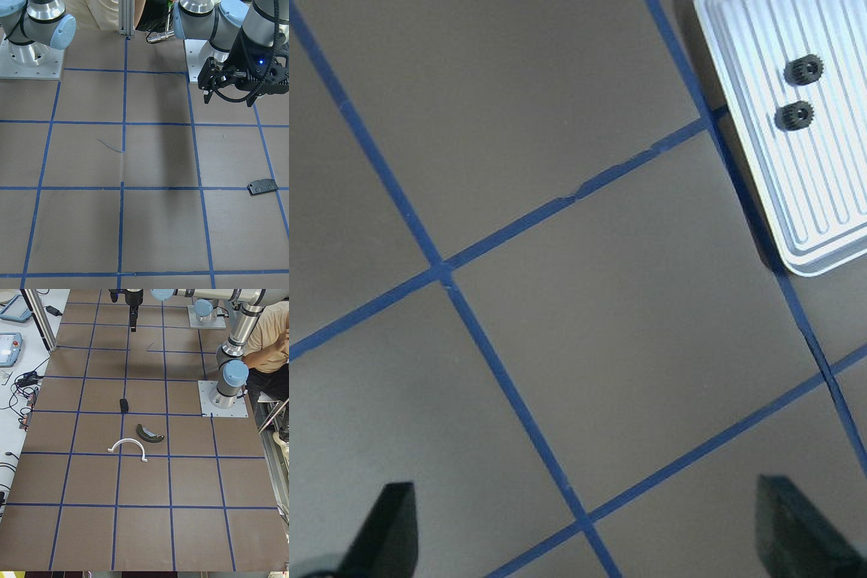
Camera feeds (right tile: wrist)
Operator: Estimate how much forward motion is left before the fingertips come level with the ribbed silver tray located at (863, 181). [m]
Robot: 0.318 meters
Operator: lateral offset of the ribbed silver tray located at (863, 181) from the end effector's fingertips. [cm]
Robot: right: 25.5 centimeters
